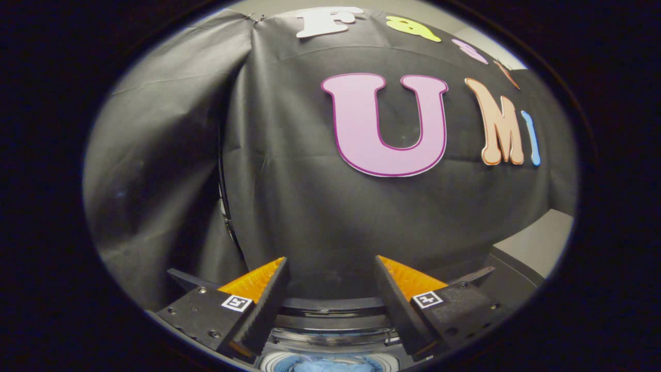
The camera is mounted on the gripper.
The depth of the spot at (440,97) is eleven inches.
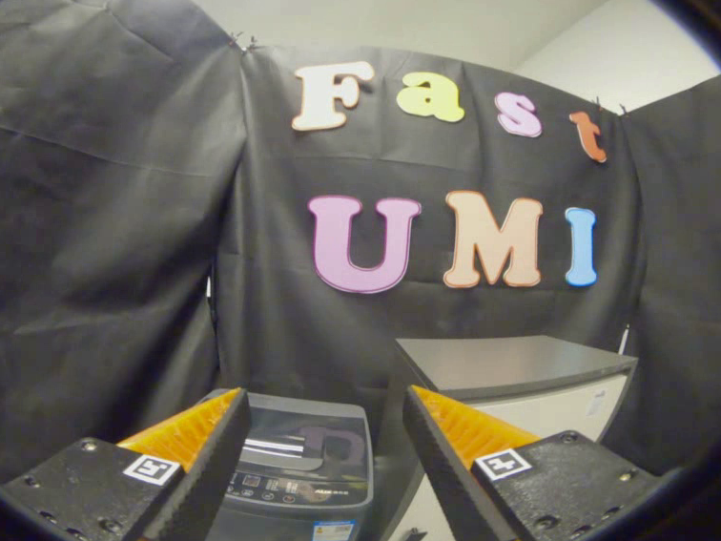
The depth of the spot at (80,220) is thirteen inches.
